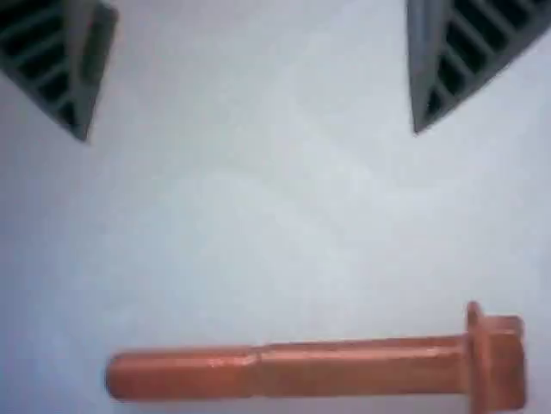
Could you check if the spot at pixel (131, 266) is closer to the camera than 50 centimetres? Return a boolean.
True
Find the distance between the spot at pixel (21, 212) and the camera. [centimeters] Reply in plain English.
I'd say 19.1 centimetres.
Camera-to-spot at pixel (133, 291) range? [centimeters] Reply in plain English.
Close to 21.1 centimetres.
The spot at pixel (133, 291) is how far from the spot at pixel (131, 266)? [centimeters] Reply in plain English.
Around 1.6 centimetres.
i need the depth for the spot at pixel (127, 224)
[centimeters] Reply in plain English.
19.5 centimetres.
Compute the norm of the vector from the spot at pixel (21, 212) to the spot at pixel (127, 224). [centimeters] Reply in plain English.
Looks like 5.1 centimetres.
